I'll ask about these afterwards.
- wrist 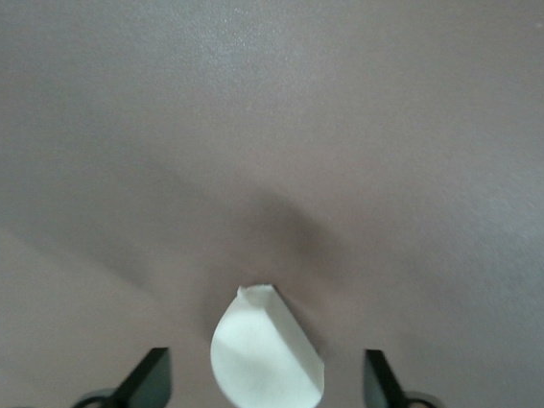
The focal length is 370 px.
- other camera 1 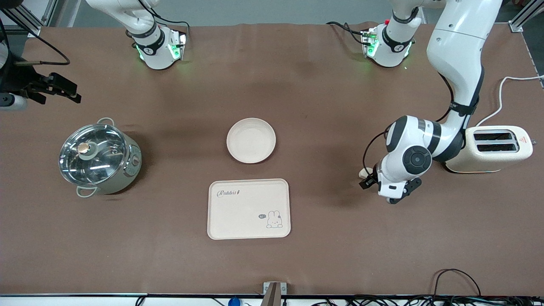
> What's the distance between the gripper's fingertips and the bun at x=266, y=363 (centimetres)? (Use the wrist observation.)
0.5
